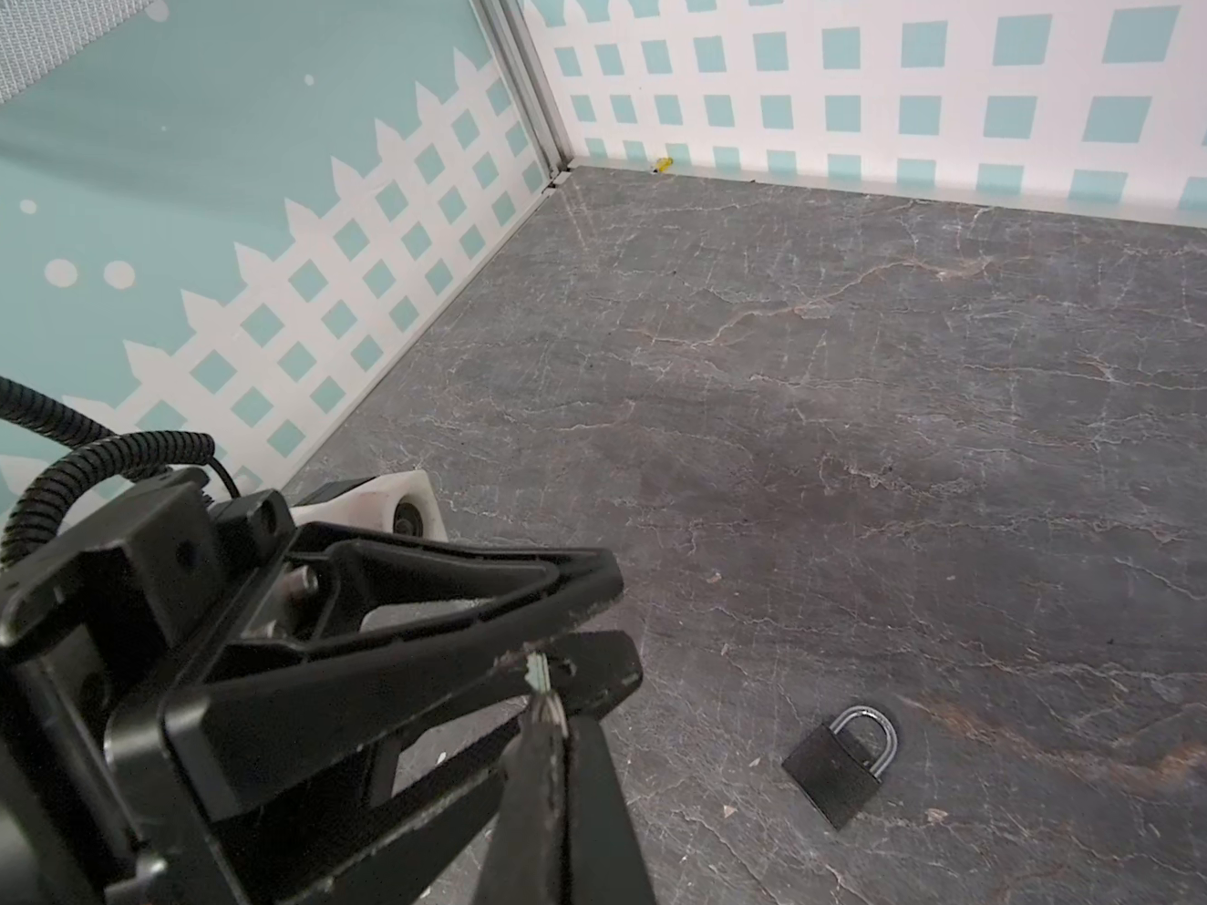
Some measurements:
est. length of the padlock at column 832, row 769: 53 mm.
the padlock at column 832, row 769 camera range: 281 mm.
